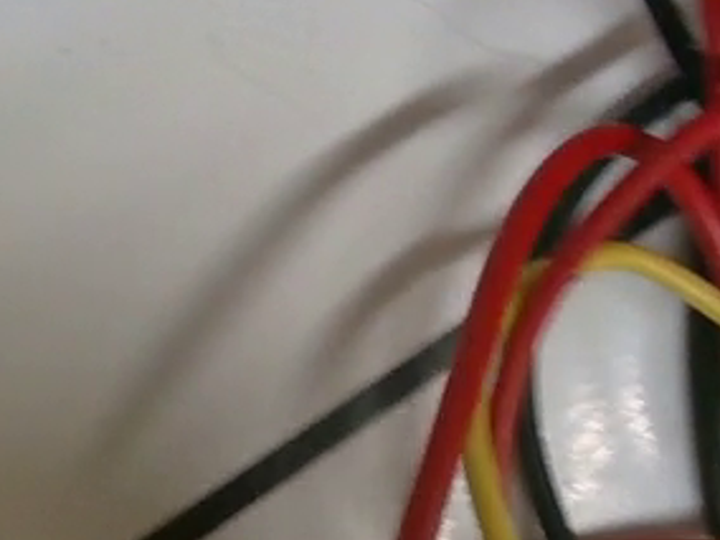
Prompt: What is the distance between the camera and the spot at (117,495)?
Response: 4 inches.

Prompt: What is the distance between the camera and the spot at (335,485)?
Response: 4 inches.

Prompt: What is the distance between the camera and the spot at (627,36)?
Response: 5 inches.

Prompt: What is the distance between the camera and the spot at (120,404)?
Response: 4 inches.

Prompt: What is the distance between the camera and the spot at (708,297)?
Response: 5 inches.

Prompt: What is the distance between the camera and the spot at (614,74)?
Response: 5 inches.

